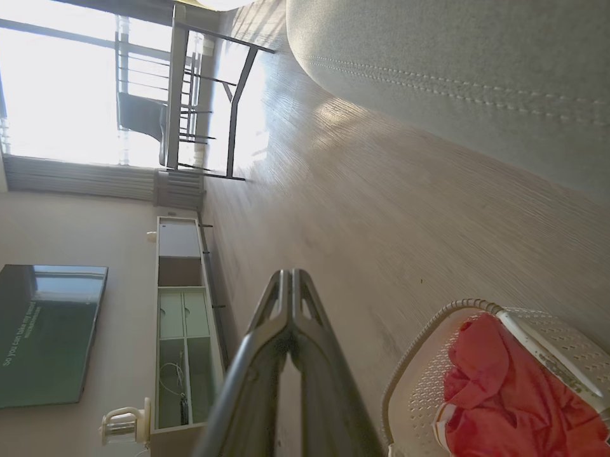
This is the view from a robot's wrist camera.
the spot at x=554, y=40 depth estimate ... 13.7 cm
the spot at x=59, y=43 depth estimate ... 321.2 cm
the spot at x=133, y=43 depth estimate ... 343.0 cm
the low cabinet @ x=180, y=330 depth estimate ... 190.2 cm
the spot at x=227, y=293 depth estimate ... 236.6 cm
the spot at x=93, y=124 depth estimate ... 363.3 cm
